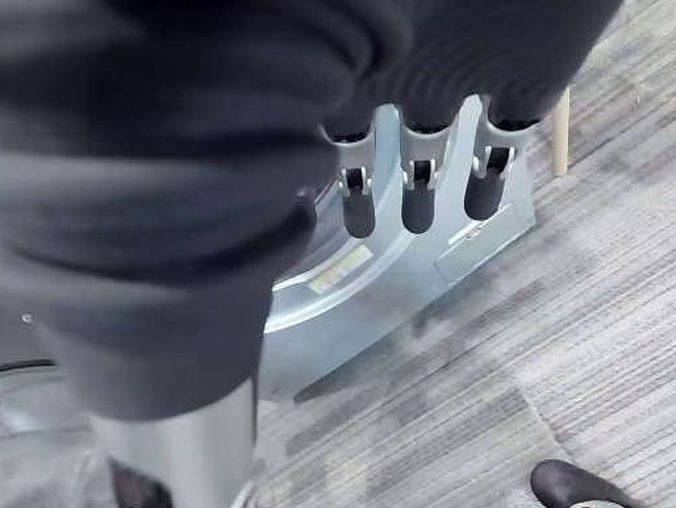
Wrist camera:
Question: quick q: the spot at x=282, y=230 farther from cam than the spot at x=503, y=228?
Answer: No

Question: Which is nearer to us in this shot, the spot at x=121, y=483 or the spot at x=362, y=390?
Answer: The spot at x=121, y=483

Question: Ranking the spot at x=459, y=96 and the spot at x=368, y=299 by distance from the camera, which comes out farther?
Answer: The spot at x=368, y=299

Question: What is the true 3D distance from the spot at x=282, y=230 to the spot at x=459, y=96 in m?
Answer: Approximately 0.055 m

